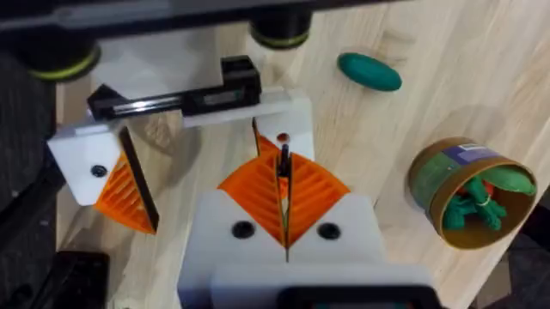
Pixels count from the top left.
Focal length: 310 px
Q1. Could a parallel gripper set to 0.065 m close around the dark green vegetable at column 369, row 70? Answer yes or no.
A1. Yes

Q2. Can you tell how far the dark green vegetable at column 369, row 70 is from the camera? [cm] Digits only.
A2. 38.1

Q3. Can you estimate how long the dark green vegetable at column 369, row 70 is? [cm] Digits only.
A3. 8.9

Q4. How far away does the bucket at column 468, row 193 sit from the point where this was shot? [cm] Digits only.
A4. 44.4

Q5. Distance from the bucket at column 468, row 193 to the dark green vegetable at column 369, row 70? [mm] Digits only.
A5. 232

